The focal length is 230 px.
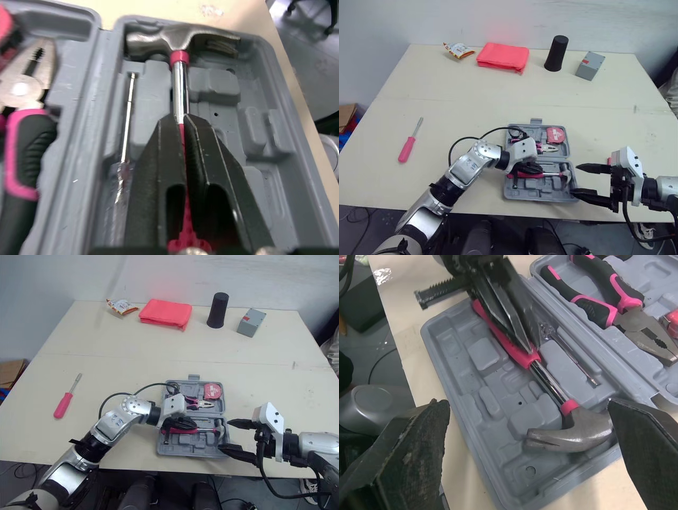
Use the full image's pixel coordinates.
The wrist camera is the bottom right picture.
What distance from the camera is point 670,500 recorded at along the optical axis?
0.061 metres

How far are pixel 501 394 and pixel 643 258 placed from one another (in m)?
0.194

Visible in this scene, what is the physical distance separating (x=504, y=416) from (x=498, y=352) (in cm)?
5.6

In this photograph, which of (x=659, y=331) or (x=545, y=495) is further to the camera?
(x=659, y=331)

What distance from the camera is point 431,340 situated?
0.722 feet

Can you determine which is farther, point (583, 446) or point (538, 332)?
point (538, 332)

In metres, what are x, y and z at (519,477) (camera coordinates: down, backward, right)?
(0.062, -0.149, 0.007)

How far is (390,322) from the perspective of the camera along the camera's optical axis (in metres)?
0.277

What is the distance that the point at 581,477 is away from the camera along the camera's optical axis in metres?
0.130

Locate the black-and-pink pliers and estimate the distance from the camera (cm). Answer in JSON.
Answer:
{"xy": [608, 300], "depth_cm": 20.1}

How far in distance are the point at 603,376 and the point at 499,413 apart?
82 mm

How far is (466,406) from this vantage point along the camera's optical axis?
17.8cm

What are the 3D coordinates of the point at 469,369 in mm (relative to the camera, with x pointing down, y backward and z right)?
(-12, -203, -35)

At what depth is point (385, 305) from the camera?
0.974ft

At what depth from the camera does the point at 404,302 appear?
0.290 m

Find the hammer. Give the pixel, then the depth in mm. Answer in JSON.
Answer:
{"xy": [568, 429], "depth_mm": 143}

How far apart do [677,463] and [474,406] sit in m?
0.138

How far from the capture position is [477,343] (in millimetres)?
200
